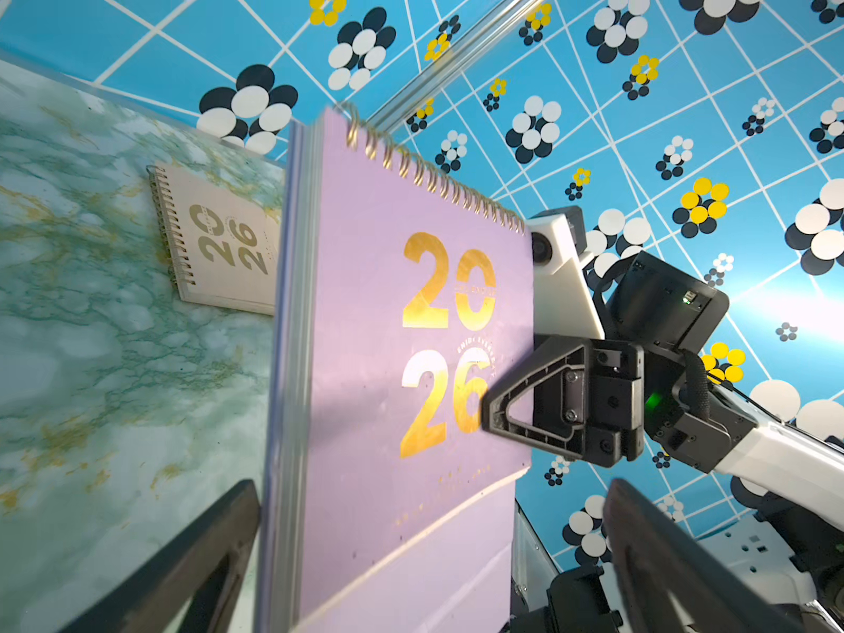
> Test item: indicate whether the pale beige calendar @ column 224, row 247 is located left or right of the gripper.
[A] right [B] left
[B]
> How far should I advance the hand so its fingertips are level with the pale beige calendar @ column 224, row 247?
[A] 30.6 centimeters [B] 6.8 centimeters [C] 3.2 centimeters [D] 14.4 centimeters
[A]
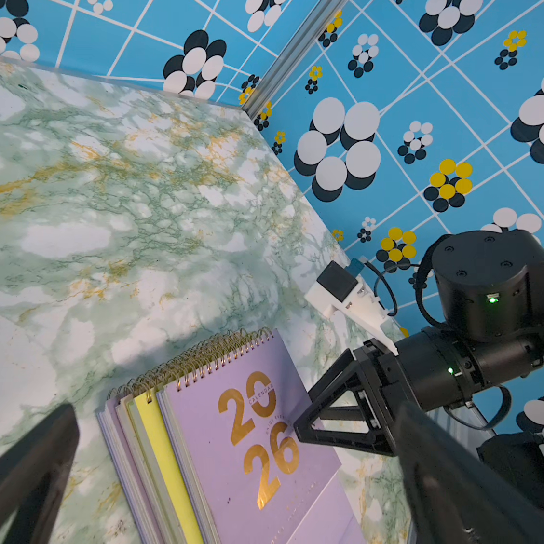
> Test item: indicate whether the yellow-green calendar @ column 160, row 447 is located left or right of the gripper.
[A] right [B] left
[B]
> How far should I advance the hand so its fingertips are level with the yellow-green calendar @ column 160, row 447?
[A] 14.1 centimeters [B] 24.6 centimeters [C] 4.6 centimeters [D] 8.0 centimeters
[D]
